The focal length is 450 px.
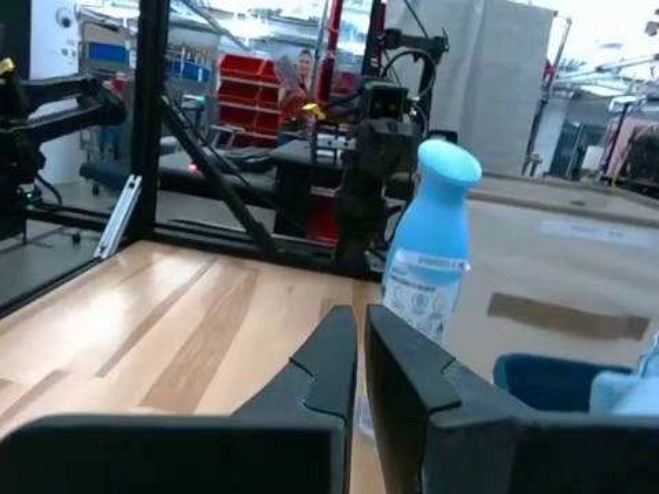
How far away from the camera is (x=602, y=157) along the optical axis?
492.8 centimetres

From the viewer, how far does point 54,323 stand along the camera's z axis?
0.46 meters

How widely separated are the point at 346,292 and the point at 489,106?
1992 millimetres

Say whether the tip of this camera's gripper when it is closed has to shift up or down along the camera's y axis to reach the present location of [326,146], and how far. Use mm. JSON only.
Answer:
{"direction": "up", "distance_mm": 147}

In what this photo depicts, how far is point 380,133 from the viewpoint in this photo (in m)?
0.52

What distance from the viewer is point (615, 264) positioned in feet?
1.40

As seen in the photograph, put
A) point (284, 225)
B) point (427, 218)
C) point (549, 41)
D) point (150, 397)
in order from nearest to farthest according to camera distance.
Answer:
1. point (427, 218)
2. point (150, 397)
3. point (284, 225)
4. point (549, 41)

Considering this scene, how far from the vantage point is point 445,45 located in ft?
4.64

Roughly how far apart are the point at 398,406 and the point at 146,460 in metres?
0.05

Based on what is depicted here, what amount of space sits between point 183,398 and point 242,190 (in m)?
0.77

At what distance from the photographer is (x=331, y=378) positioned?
6.7 centimetres

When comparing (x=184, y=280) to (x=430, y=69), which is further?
(x=430, y=69)

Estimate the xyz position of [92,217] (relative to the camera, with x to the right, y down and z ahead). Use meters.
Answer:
(-0.424, -0.053, 0.769)

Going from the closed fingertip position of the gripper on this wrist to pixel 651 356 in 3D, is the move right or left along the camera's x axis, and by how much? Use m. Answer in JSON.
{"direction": "right", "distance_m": 0.193}

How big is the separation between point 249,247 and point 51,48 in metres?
4.18

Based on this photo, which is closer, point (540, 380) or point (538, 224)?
point (540, 380)

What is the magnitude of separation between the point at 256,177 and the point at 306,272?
1.615ft

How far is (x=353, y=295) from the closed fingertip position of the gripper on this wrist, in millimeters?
582

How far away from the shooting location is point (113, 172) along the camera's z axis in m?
2.90

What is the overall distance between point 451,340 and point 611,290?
0.16 metres

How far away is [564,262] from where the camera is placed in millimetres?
430

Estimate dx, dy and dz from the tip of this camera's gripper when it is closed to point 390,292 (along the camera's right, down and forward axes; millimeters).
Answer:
(40, 16, 233)

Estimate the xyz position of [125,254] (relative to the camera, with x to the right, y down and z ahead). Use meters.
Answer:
(-0.322, 0.012, 0.680)

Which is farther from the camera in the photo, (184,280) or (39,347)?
(184,280)

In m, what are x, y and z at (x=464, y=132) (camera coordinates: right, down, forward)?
(0.705, -0.600, 2.331)

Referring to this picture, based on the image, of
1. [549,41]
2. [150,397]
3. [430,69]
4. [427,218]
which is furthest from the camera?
[549,41]

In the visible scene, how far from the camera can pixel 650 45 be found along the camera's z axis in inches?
181.21
